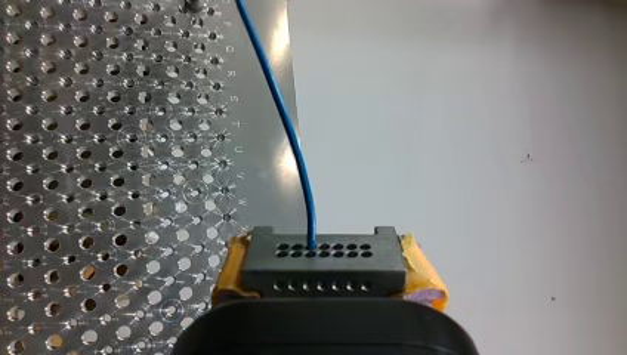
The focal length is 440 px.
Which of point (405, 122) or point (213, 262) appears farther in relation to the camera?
point (405, 122)

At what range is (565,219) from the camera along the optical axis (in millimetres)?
1308

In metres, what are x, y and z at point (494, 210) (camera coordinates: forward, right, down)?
(1.236, 0.496, 0.058)

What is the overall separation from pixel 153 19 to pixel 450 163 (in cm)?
101.8

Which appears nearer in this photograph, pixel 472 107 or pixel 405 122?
pixel 405 122

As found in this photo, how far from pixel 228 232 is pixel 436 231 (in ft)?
3.063

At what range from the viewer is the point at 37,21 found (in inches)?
12.00

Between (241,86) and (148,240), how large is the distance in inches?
5.24

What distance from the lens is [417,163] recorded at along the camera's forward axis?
1189mm

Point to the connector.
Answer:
[323,274]

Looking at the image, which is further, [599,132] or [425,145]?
[599,132]

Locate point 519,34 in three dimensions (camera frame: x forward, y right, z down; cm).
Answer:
(139.1, 63.5, -48.2)

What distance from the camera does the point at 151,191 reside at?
30.8cm

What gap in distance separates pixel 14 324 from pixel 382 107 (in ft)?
3.378

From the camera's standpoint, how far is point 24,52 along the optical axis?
299 mm

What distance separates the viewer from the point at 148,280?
0.977 ft

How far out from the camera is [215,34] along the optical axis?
344 mm

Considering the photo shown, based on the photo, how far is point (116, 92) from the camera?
0.314 metres
